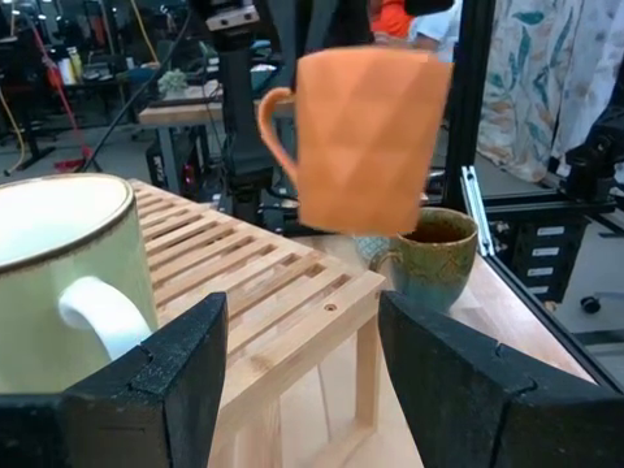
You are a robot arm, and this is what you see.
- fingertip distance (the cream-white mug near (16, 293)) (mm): 101
